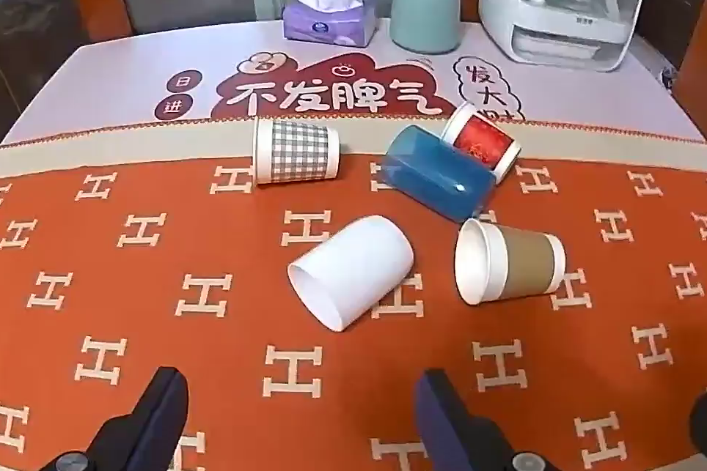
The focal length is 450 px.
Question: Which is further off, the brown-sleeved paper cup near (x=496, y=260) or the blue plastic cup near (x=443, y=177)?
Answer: the blue plastic cup

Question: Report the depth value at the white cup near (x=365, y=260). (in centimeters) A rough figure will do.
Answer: 37 cm

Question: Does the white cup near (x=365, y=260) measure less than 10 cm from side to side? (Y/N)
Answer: Y

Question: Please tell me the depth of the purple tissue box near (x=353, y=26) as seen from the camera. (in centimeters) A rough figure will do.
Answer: 65 cm

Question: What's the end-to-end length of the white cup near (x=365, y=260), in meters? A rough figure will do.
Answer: 0.10 m

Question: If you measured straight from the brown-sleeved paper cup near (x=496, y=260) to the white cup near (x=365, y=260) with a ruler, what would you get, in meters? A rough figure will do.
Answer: 0.11 m

